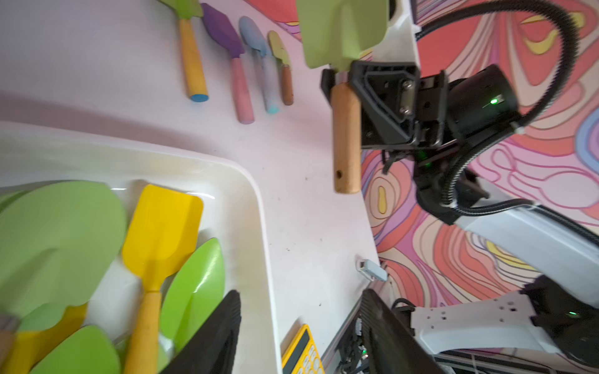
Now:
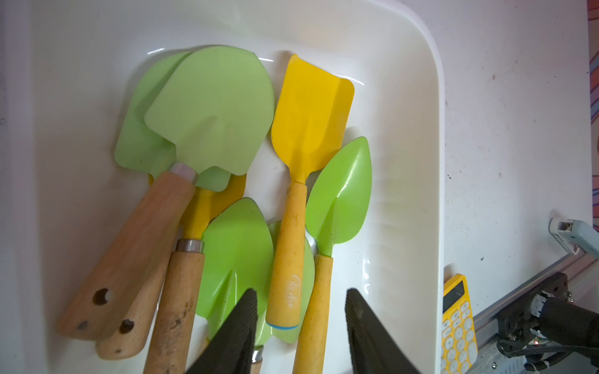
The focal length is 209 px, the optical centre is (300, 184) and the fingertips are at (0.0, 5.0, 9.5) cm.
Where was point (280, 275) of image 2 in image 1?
out of view
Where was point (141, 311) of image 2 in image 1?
out of view
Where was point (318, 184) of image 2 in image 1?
[173, 286]
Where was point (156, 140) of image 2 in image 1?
out of view
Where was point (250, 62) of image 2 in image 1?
[99, 192]
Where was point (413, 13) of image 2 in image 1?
[236, 164]
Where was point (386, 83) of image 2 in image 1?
[229, 197]
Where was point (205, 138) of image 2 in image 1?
[36, 274]
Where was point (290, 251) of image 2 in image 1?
[141, 365]
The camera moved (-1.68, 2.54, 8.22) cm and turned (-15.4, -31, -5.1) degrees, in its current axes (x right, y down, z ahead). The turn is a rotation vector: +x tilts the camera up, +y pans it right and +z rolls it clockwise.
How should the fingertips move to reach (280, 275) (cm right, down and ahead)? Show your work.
Match in image 1: out of view, so can't triangulate
Depth: about 15.2 cm
Right of the camera: about -1.5 cm
Down from the camera: about 6.2 cm
Offset = (right, down, depth) - fingertips = (-1.5, 6.2, 15.2) - (0.0, 5.0, 9.5) = (-1.5, 1.2, 5.7) cm
If I closed now, would that point be between the fingertips? no
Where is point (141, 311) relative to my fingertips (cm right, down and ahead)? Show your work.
Match in image 1: out of view, so can't triangulate
Depth: about 12.0 cm
Right of the camera: about -9.2 cm
Down from the camera: about 6.9 cm
Offset = (right, down, depth) - fingertips = (-9.2, 6.9, 12.0) - (0.0, 5.0, 9.5) = (-9.2, 1.9, 2.5) cm
If I closed now, would that point be between the fingertips? no
